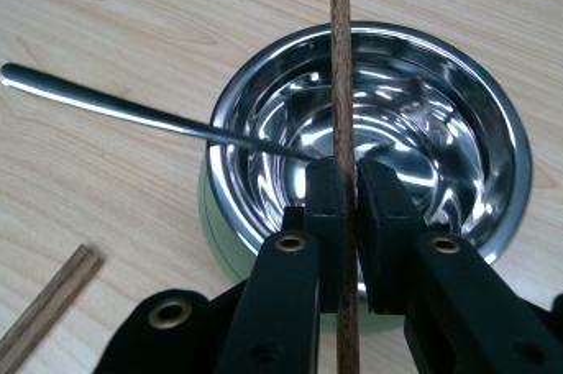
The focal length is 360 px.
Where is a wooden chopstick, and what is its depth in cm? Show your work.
Position in the image: (10, 353)
Endpoints: (27, 306), (50, 325)
Span in pixels = √((50 − 27)² + (325 − 306)²) = 30 px
Actual span ≈ 1.4 cm
Distance = focal length × actual span / span in pixels = 360 × 1.4 / 30 = 16.8 cm
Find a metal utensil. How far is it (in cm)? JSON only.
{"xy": [22, 77], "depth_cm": 11.5}
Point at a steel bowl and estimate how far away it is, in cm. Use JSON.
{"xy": [437, 123], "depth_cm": 18.5}
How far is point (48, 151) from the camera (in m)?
0.209
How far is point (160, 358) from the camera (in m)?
0.050
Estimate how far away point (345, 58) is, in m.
0.118
